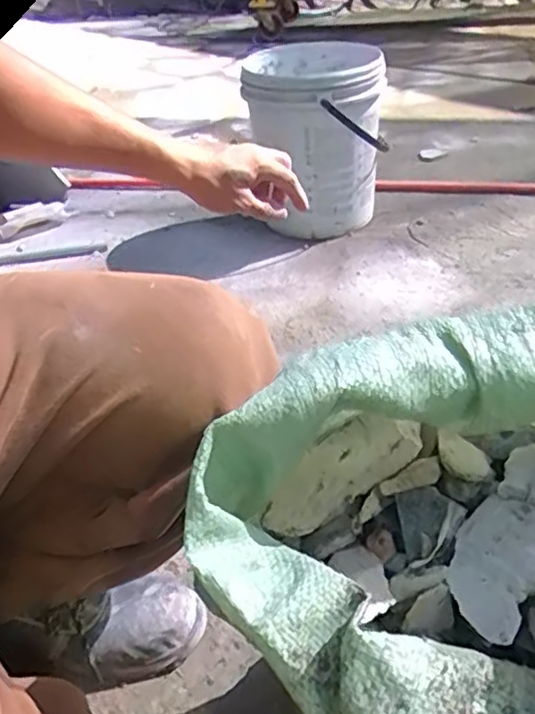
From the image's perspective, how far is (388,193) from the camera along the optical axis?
1543 millimetres

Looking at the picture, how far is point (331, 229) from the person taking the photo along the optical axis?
1374 mm

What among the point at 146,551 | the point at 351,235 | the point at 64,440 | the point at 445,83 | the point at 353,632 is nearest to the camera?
the point at 353,632

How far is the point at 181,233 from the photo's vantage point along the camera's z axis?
149.1 centimetres

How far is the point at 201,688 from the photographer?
615 mm

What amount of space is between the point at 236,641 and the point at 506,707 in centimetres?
42.6

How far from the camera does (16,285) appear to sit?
0.44m

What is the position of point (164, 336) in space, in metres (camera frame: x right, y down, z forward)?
(-0.061, -0.012, 0.377)

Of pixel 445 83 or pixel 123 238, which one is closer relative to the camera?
pixel 123 238

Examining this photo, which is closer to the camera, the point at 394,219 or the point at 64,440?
the point at 64,440

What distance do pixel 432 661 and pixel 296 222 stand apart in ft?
3.96

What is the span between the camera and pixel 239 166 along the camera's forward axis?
614 millimetres

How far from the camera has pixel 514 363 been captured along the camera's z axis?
0.33 m

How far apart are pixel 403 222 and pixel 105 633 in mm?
1117

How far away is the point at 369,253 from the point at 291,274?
7.32 inches

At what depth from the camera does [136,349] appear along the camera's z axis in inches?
14.70

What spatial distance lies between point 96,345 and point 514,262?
1.07 m

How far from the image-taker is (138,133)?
563mm

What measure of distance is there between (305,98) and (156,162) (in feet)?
2.40

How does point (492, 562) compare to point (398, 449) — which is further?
point (398, 449)

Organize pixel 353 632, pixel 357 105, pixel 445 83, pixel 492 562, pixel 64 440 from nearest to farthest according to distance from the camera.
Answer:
pixel 353 632 → pixel 492 562 → pixel 64 440 → pixel 357 105 → pixel 445 83

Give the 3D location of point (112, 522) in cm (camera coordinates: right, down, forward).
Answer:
(-9.6, 10.2, 40.1)

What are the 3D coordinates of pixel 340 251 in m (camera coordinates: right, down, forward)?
(0.157, -0.227, 1.354)
